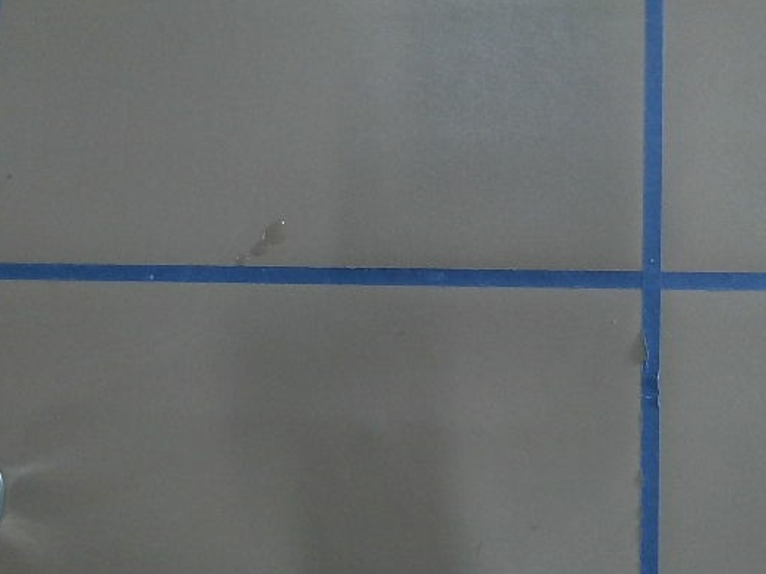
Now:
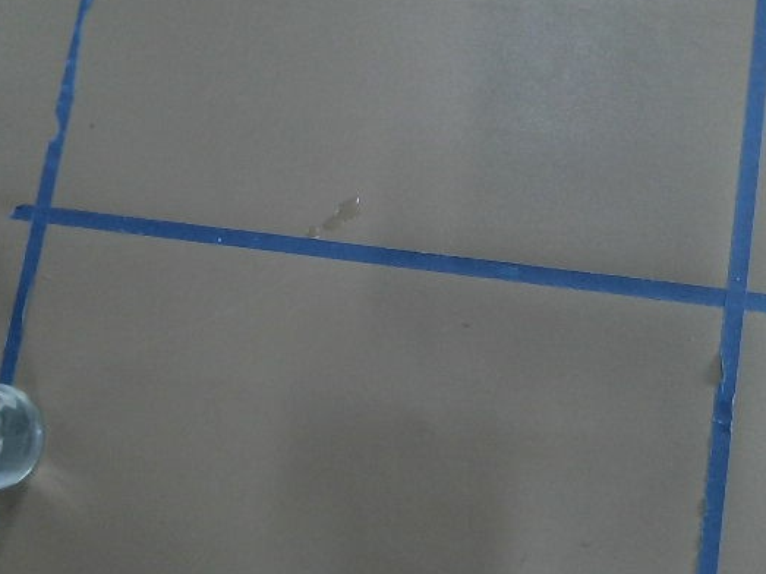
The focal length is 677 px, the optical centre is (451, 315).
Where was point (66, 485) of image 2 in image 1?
[33, 532]
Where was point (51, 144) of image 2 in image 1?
out of view
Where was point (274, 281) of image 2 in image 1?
[210, 311]
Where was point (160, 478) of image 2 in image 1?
[123, 514]
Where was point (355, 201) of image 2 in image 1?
[280, 224]
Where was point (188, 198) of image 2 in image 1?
[114, 238]
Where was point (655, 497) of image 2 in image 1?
[595, 475]
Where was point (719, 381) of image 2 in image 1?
[643, 359]
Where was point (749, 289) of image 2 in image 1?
[663, 269]
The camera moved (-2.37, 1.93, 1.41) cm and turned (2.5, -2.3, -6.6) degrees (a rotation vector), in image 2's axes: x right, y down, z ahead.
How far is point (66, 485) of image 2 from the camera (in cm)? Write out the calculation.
In image 1: (33, 532)
Lens distortion: small
Corrected for the turn = (33, 532) rotated by (-2.5, 2.3, 6.6) degrees = (41, 512)
Parallax in y = 512 - 485 = 27 px
Pixels from centre = 512 - 315 = 197 px
Depth = (focal length * move down - pixels from centre * move ahead) / parallax = (677 * 1.93 - 197 * 1.41) / 27 = (1306.61 - 277.77) / 27 = 1028.84 / 27 = 38.1 cm
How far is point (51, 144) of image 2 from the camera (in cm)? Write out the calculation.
In image 1: out of view, so can't triangulate
Estimated depth ≈ 40.9 cm
